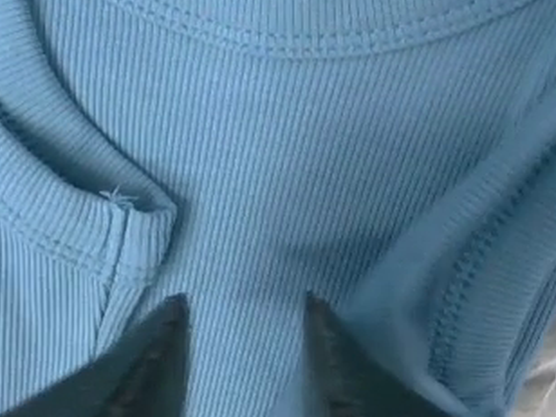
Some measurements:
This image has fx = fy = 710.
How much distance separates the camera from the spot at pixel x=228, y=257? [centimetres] Roughly 17.7 centimetres
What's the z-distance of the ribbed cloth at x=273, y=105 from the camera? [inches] Roughly 6.5 inches
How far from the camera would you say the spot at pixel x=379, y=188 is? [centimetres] Roughly 16.6 centimetres
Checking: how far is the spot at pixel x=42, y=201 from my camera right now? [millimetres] Roughly 167 millimetres
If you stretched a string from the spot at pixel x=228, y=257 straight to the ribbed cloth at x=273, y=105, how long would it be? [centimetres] Roughly 4.0 centimetres
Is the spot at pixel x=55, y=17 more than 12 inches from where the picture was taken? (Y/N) N
